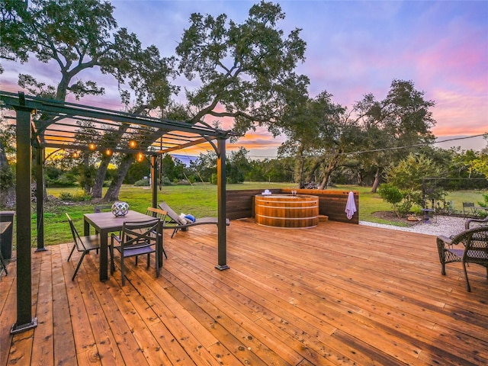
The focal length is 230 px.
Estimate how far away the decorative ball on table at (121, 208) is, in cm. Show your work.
Edges: (111, 209), (128, 209)
True size ≈ 31.3 cm
Size in pixels = 128 - 111 = 17 px
Depth = focal length × true size / size in pixels = 230 × 31.3 / 17 = 423.5 cm
